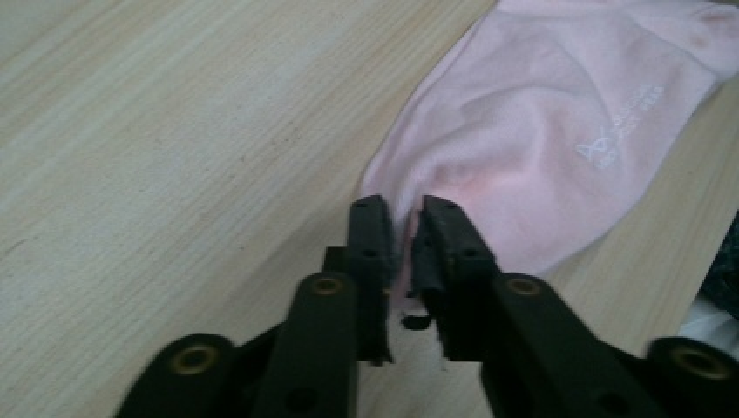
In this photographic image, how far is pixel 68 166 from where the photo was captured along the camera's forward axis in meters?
0.114

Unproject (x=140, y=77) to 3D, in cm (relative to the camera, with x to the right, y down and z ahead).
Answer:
(-7.6, -4.4, 12.4)

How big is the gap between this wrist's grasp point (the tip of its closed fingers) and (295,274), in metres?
0.035

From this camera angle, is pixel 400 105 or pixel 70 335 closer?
pixel 70 335

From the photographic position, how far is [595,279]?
0.134 meters

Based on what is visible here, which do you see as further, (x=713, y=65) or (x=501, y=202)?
(x=713, y=65)

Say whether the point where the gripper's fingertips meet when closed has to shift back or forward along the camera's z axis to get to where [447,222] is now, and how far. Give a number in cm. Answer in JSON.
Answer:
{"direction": "back", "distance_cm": 2.6}

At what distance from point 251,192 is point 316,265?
0.103 feet

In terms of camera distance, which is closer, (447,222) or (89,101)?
(447,222)

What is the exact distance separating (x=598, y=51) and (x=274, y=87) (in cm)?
12.2

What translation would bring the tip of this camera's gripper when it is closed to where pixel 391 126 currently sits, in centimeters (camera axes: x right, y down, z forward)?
(-0.2, -3.7, 2.0)

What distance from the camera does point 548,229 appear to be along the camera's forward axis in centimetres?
11.2

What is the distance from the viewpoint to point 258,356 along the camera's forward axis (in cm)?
6.6

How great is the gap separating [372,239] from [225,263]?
0.056 m

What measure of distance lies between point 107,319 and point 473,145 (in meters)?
0.115

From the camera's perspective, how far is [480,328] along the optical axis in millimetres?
77

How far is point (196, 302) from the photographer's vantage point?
0.111m

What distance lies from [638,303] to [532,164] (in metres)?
0.070

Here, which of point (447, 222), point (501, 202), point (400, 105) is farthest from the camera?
point (400, 105)

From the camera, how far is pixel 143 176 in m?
0.117

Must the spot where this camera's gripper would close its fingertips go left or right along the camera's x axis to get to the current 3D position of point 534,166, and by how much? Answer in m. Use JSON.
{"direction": "right", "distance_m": 0.040}

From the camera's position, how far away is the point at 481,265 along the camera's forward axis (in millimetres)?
75

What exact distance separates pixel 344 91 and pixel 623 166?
0.099 m

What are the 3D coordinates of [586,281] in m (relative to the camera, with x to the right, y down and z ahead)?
(0.077, 0.026, 0.134)

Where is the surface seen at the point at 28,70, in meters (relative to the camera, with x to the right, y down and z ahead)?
(-0.107, -0.044, 0.118)

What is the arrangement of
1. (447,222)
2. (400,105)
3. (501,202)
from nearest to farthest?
(447,222), (501,202), (400,105)

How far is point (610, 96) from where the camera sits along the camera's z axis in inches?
5.38
